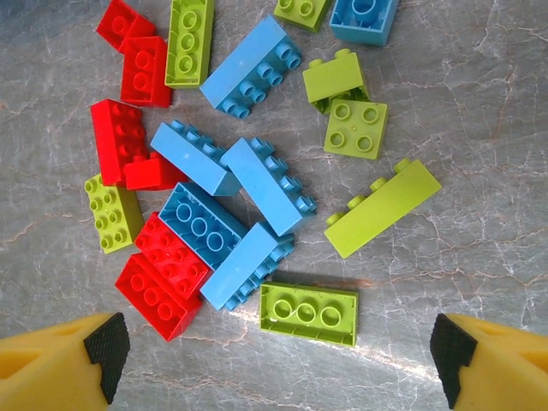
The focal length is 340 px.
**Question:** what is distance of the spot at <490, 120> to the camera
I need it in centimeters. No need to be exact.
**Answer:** 19 centimetres or so.

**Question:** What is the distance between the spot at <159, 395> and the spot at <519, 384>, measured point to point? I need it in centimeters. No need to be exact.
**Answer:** Roughly 29 centimetres.

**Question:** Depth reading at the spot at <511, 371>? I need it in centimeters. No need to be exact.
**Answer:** It's roughly 6 centimetres from the lens.

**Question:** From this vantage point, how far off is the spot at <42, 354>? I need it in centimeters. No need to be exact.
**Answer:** Somewhere near 7 centimetres.

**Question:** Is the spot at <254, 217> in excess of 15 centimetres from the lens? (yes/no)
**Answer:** Yes

